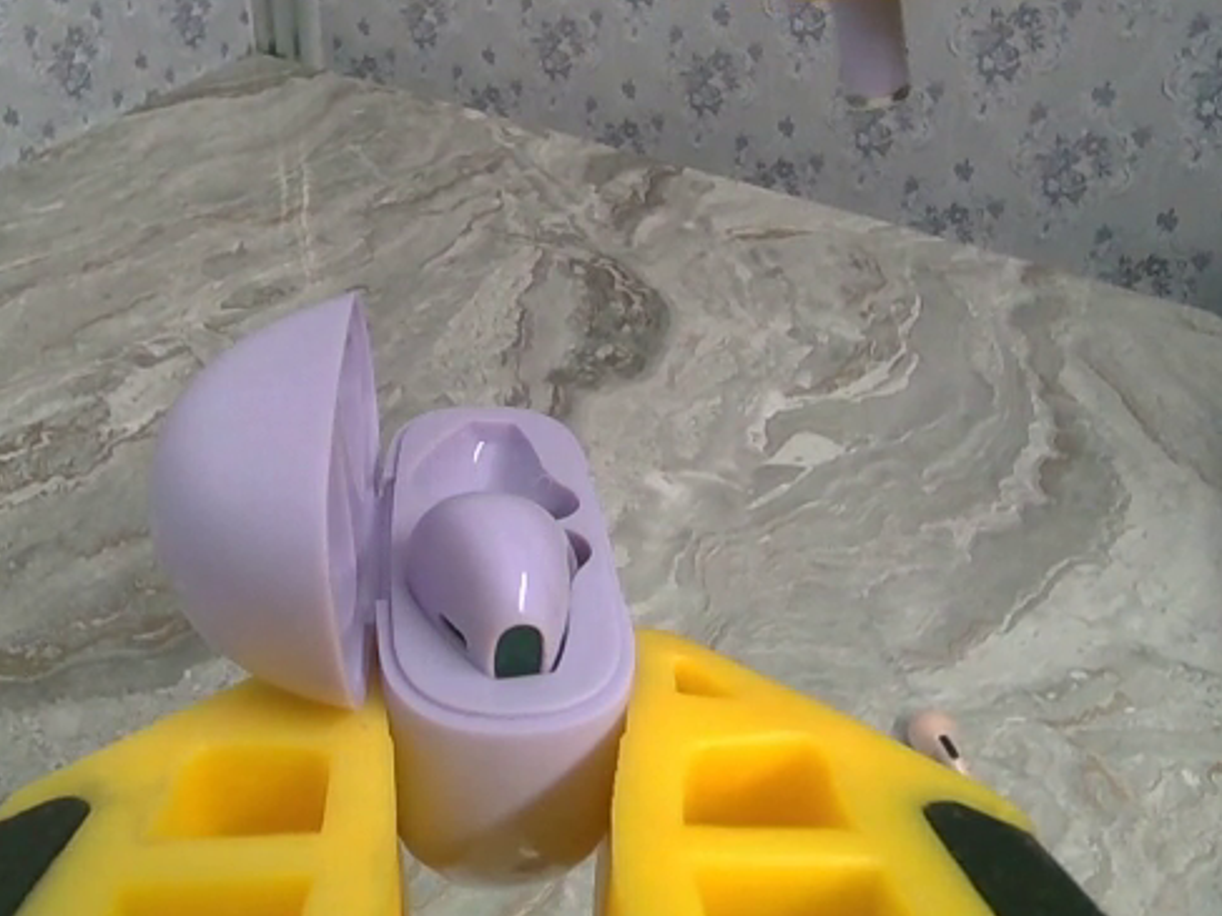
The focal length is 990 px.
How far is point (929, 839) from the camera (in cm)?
6.2
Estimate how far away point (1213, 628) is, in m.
0.36
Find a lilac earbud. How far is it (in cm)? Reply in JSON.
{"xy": [488, 553], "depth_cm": 7.7}
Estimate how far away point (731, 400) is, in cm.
45.4
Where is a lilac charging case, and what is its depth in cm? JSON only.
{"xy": [282, 510], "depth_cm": 7.2}
